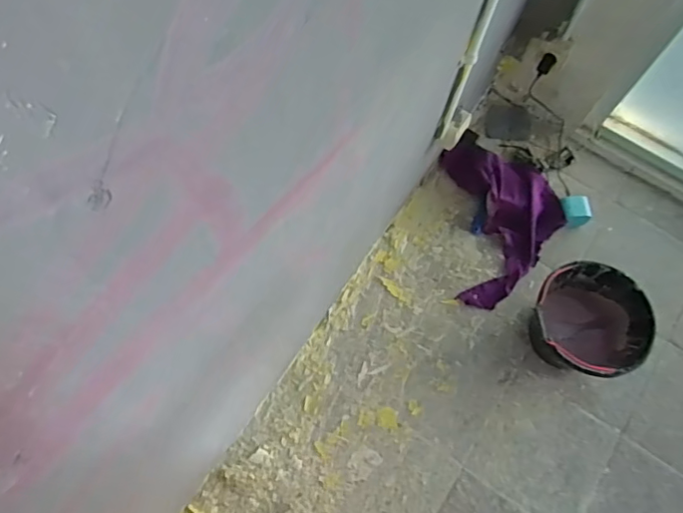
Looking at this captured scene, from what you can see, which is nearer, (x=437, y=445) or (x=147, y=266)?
(x=147, y=266)

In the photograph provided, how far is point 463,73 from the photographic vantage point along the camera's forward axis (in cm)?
114.4

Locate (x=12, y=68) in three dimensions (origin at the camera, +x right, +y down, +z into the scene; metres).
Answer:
(-0.148, -0.084, 0.247)

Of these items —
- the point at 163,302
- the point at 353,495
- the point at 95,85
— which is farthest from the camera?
the point at 353,495

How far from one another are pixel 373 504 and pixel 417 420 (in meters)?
0.229

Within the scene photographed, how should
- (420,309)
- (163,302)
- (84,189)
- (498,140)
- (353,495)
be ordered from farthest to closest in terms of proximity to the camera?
(498,140) > (420,309) > (353,495) > (163,302) > (84,189)

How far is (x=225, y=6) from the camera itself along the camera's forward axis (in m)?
0.354

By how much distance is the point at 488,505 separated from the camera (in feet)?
4.499

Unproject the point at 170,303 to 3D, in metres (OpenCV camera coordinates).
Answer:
(-0.172, 0.048, 0.556)

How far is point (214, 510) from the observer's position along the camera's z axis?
1.331m

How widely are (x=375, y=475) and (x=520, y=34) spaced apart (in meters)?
1.217

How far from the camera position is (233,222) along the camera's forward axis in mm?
567

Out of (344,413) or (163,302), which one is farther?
(344,413)

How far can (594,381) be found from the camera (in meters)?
1.459

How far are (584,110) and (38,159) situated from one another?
1.584 meters

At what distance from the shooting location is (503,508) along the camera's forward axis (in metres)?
1.367

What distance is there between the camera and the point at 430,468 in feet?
4.512

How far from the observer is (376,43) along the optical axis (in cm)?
63.1

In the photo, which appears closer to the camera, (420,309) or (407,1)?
(407,1)

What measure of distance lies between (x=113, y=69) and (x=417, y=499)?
1298 millimetres

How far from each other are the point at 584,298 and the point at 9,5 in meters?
1.427

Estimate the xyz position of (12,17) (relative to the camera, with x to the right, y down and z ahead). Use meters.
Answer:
(-0.140, -0.101, 0.234)

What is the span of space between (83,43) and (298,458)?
1263 millimetres
